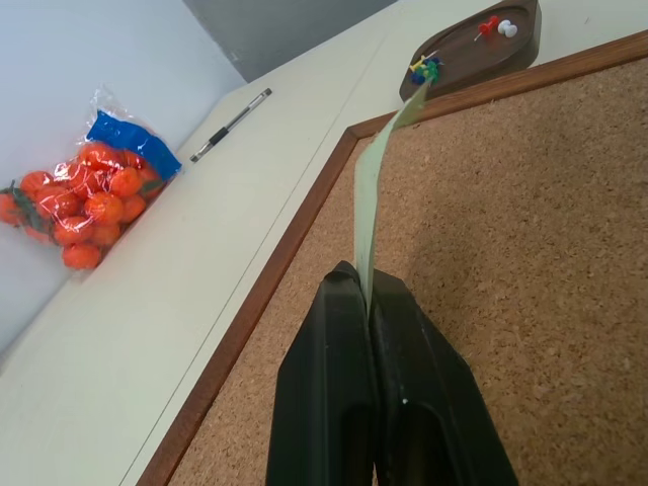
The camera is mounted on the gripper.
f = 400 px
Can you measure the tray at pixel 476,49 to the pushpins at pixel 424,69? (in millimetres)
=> The distance is about 35mm.
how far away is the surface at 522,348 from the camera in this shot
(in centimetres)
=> Close to 11.5cm.
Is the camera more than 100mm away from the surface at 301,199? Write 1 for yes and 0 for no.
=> 1
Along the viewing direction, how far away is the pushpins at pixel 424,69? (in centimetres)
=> It's roughly 27.4cm from the lens.
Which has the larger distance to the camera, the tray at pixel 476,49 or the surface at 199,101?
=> The farther one is the surface at 199,101.
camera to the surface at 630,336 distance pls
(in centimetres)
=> About 10.1cm from the camera.
